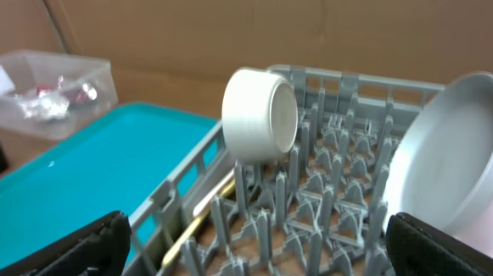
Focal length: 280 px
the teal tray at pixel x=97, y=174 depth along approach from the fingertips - 11.8 inches
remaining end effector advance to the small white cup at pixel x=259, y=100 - 7.7 inches
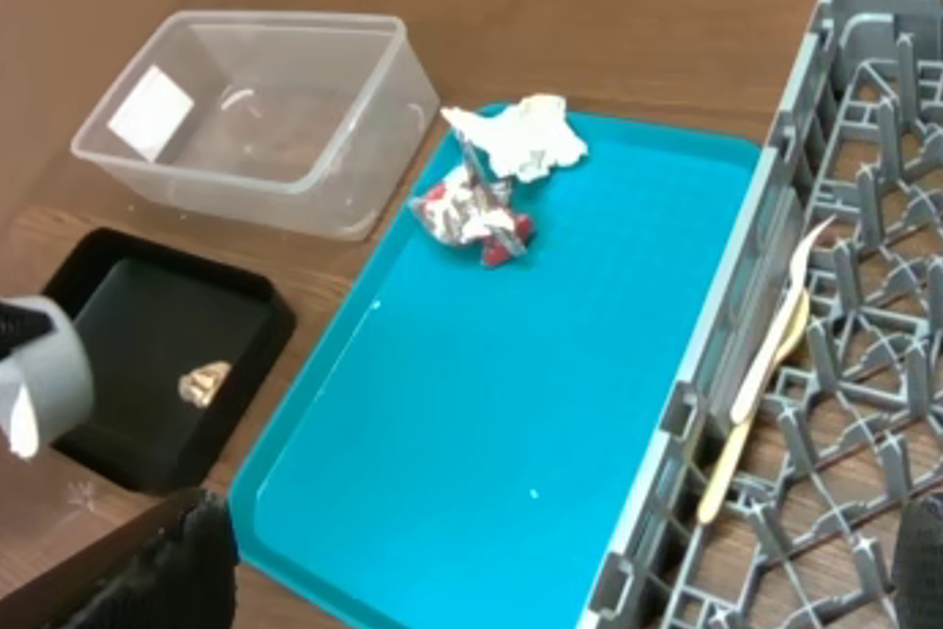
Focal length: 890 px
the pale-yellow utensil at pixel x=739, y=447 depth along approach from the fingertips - 13.3 inches
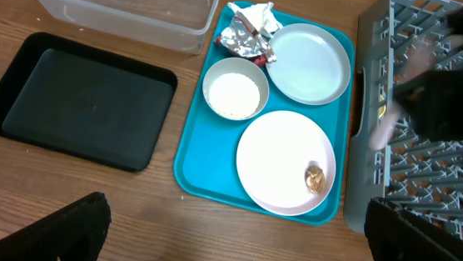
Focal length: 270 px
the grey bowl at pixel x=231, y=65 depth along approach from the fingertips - 16.9 inches
